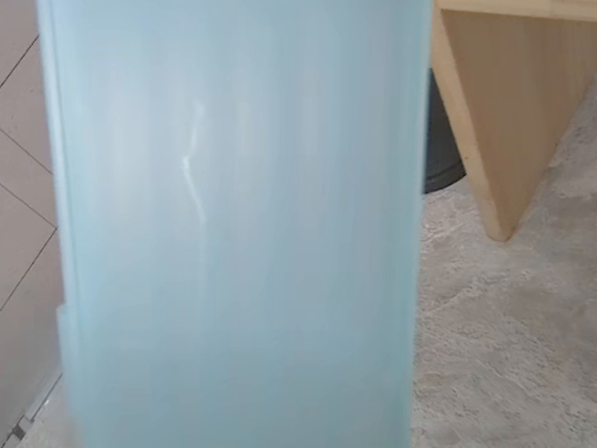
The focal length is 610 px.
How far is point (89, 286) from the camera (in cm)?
13.4
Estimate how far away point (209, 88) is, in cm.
12.0
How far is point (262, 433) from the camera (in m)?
0.138
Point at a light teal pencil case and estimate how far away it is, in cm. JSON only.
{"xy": [235, 208], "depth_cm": 12.6}
